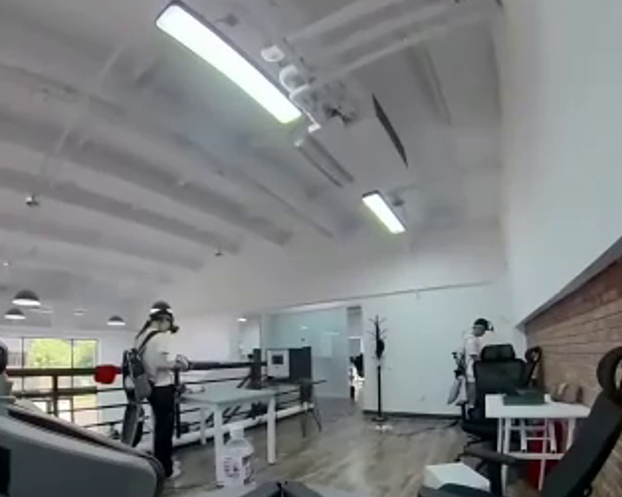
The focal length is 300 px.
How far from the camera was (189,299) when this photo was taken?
18.868 ft

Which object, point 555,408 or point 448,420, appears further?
point 448,420

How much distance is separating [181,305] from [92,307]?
5.832 feet

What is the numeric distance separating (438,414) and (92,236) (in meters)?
6.764

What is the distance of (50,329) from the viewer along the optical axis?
14.088ft

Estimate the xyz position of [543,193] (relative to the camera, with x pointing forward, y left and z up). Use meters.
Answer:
(1.669, -1.414, 0.413)

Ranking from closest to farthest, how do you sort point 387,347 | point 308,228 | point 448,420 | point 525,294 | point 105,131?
point 525,294, point 105,131, point 448,420, point 387,347, point 308,228

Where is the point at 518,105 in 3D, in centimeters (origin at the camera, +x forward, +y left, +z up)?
(179.4, -133.3, 99.7)

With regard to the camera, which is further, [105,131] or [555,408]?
[105,131]

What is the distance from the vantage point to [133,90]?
8.214ft

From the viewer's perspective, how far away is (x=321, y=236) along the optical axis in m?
6.206

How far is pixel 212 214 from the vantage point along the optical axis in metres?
4.903

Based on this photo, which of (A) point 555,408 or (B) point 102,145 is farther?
(B) point 102,145

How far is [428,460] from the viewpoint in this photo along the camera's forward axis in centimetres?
237.5

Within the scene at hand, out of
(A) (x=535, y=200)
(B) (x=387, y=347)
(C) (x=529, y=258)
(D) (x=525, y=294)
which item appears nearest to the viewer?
(A) (x=535, y=200)

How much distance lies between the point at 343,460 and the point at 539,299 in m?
2.364

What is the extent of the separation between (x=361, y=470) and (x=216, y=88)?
380.5 cm

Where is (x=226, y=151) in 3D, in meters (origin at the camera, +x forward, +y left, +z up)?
(3.526, 0.961, 1.168)

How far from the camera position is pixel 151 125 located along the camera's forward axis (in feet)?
9.609

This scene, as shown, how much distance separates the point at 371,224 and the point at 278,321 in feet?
8.651

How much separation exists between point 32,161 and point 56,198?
2.447 ft

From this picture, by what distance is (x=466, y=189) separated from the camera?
3871 mm

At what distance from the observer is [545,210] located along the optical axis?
1690mm
